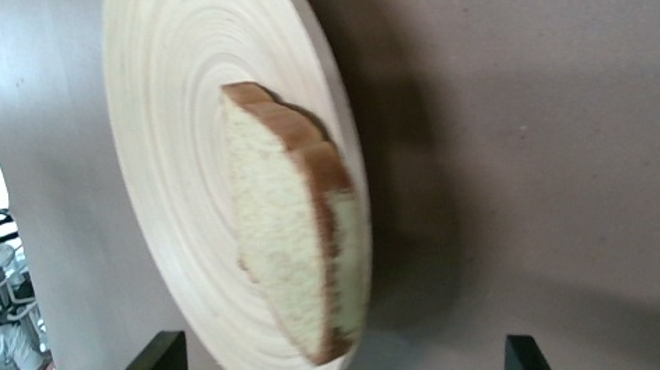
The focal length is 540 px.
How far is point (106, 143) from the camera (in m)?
0.58
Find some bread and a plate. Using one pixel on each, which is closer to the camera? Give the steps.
Bread: pixel (291, 182), depth ≈ 21.3 cm
Plate: pixel (205, 9), depth ≈ 30.1 cm
Compare the depths: 21.3 < 30.1
Answer: bread
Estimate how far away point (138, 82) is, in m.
0.39
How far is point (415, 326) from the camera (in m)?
0.27
